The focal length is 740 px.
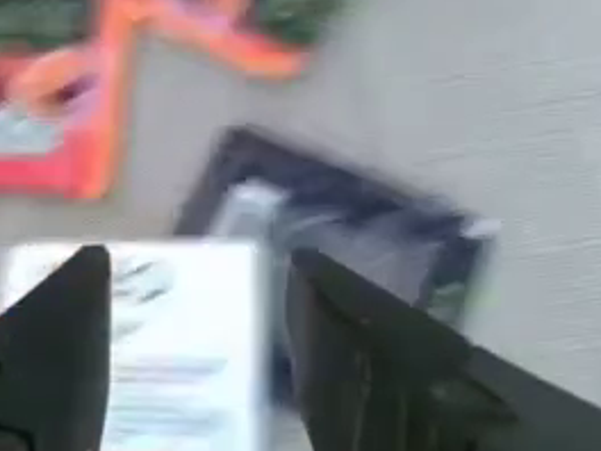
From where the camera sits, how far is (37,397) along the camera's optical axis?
6.2 cm

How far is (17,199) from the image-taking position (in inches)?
8.14

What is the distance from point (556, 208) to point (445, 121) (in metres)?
0.036

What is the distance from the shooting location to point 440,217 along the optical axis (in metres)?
0.207

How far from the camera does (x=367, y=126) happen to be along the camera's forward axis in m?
0.217

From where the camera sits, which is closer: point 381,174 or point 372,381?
point 372,381

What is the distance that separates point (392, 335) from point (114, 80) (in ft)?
0.537

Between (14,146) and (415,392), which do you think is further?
(14,146)

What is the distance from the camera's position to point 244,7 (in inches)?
9.08

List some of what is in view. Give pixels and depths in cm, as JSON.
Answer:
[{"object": "white-and-orange tea sachet", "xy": [171, 388], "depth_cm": 15.8}]

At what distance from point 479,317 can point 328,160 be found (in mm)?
55

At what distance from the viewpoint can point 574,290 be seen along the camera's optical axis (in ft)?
0.665

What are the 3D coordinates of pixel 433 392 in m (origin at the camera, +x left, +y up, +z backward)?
(-0.011, -0.015, -0.070)

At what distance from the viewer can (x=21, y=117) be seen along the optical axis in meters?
0.216

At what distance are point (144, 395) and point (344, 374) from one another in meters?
0.081

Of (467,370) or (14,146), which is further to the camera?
(14,146)

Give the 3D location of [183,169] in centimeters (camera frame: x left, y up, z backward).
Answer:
(3.4, 1.6, -21.1)

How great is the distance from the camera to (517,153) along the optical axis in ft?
0.707
